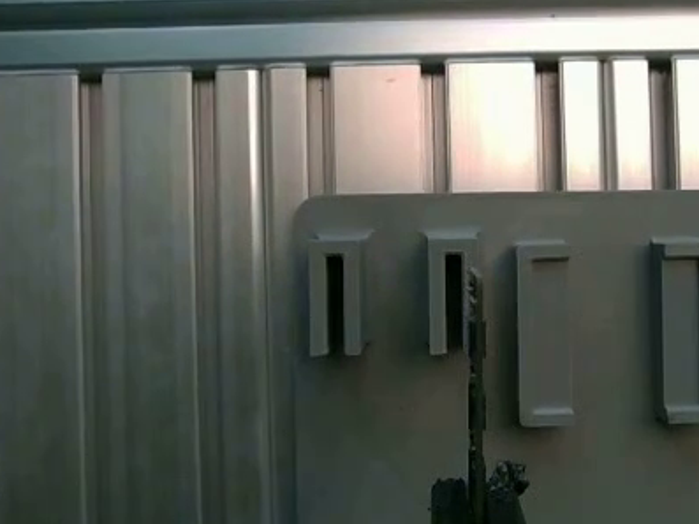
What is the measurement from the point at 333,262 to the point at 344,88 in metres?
0.062

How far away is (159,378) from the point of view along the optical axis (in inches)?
9.71

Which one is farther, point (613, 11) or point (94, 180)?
point (94, 180)

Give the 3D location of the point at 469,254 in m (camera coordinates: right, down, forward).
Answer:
(0.037, -0.003, 0.211)

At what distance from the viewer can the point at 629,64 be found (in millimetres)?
227

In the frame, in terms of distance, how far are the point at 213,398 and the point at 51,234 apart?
0.078 metres

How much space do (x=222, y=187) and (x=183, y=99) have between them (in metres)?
0.033

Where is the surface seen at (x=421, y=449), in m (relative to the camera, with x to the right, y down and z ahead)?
(0.024, 0.062, 0.235)

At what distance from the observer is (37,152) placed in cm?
24.7

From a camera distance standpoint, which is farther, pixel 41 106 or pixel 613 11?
pixel 41 106

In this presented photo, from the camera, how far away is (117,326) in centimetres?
24.7

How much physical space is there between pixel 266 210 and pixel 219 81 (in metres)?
0.047

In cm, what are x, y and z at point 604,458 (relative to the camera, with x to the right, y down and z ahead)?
(8.5, 6.5, 22.8)

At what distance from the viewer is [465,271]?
0.210m

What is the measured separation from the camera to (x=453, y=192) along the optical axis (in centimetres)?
23.4

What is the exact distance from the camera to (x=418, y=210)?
23.0 cm

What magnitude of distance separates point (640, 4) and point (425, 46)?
0.076m

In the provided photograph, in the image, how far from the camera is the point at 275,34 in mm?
237

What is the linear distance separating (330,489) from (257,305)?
66mm

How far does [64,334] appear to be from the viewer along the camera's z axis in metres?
0.249
